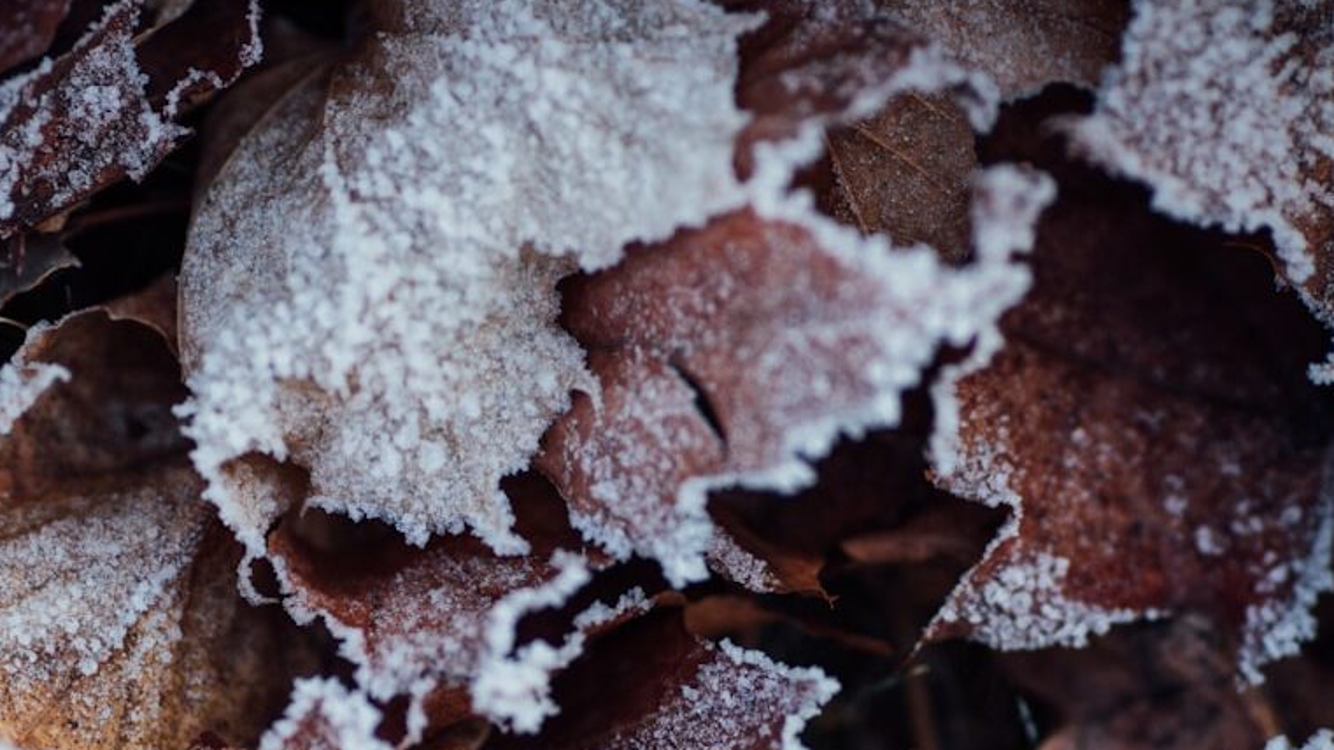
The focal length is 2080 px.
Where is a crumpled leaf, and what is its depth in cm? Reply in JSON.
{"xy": [114, 628], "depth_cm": 16.1}
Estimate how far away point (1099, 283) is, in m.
0.173
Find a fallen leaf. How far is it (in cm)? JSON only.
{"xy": [1136, 449], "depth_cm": 17.3}
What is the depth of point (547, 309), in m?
0.151
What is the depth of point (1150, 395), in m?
0.174
